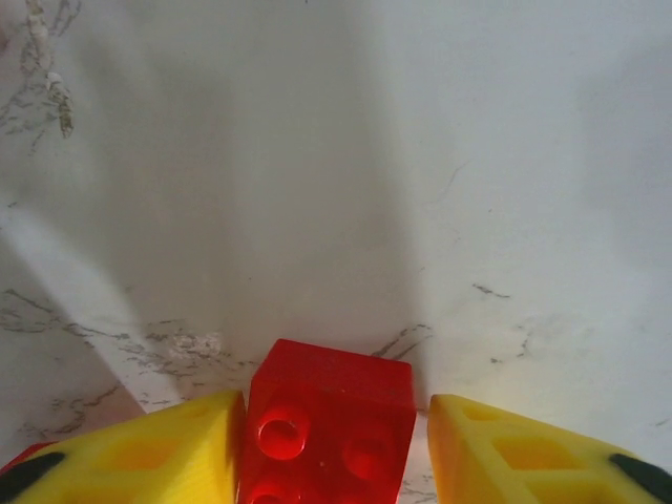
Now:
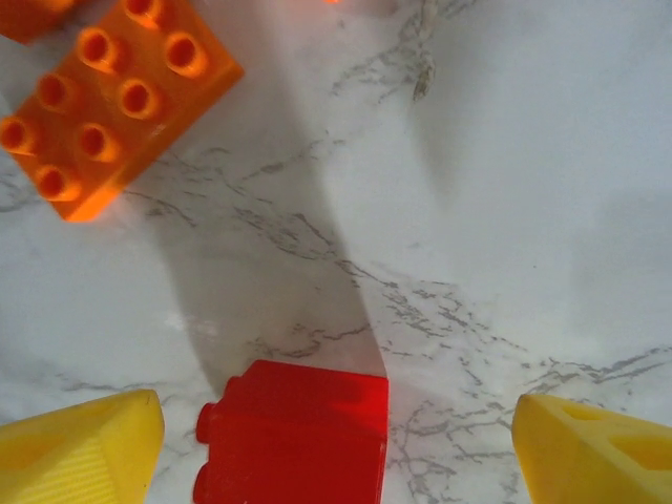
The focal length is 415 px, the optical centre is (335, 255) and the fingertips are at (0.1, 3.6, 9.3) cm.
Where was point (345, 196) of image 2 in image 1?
[43, 259]
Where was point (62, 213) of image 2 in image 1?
out of view
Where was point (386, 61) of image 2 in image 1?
[21, 103]
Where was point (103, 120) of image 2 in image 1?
out of view
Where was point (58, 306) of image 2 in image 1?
out of view
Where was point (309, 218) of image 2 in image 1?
[20, 292]
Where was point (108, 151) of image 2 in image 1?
out of view
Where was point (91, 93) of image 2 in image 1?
out of view
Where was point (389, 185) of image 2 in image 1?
[78, 235]
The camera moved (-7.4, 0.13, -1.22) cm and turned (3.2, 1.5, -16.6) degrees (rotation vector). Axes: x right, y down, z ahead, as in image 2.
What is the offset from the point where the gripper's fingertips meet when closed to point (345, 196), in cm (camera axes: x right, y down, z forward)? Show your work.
In image 1: (43, 259)
Lens distortion: small
With the camera's turn undone = (43, 259) rotated by (-3.2, -1.5, 16.6) degrees = (36, 196)
Disparity in x = 36 - 345 = -309 px
Pixels from centre = 36 - 335 = -299 px
Depth = (focal length · move right - pixels from centre · move ahead) / disparity = (415 · (-7.4) - (-299) · (-1.22)) / (-309) = (-3071 - 364.78) / (-309) = -3435.78 / (-309) = 11.1 cm
Right of the camera = (x - centre x) · depth / focal length = (345 - 335) · 11.1 / 415 = 0.3 cm
Down from the camera = (y - centre y) · depth / focal length = (196 - 255) · 11.1 / 415 = -1.6 cm
Offset = (right, down, depth) - fingertips = (0.3, -1.6, 11.1) - (0.1, 3.6, 9.3) = (0.2, -5.2, 1.8) cm
Between the fingers? no
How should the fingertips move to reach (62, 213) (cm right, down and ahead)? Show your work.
In image 1: out of view, so can't triangulate
Depth ≈ 11.1 cm
Right of the camera = (x - centre x) · depth / focal length = (62 - 335) · 11.1 / 415 = -7.3 cm
Down from the camera = (y - centre y) · depth / focal length = (213 - 255) · 11.1 / 415 = -1.1 cm
Offset = (right, down, depth) - fingertips = (-7.3, -1.1, 11.1) - (0.1, 3.6, 9.3) = (-7.4, -4.7, 1.8) cm
Between the fingers? no
